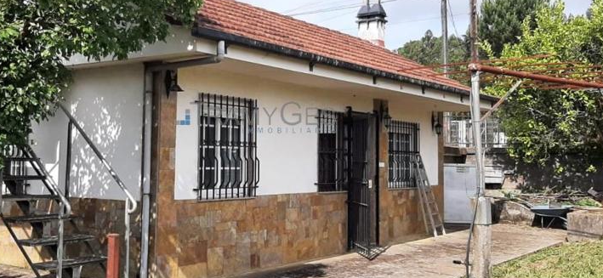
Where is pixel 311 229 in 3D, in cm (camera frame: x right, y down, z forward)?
(15, 137, 950)

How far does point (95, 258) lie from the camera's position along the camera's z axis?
6.13 metres

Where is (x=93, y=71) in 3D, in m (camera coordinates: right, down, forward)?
(-2.69, -0.87, 7.91)

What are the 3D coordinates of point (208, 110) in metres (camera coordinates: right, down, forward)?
(-1.19, -0.37, 7.91)

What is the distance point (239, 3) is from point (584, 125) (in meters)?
11.3

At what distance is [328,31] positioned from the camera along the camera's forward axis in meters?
12.8

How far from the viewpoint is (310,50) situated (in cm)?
889

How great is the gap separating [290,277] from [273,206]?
1.11 metres

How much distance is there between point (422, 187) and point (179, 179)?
6.49 metres

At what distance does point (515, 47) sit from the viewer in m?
18.5

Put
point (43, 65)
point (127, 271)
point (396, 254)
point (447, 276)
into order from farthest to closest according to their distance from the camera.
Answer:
1. point (396, 254)
2. point (447, 276)
3. point (127, 271)
4. point (43, 65)

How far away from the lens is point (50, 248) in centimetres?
653

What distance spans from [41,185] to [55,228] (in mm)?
1116

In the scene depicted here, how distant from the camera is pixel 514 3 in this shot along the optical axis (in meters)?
28.5

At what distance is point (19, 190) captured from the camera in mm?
7941

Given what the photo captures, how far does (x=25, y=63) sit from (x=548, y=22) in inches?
625

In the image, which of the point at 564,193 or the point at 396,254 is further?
the point at 564,193

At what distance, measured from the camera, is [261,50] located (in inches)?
280

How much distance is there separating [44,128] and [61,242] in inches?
128

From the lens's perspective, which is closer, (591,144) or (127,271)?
(127,271)

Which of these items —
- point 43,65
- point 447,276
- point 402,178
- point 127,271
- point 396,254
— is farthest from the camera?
point 402,178

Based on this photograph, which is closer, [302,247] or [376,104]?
[302,247]

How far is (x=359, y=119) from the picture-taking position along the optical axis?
10.7m
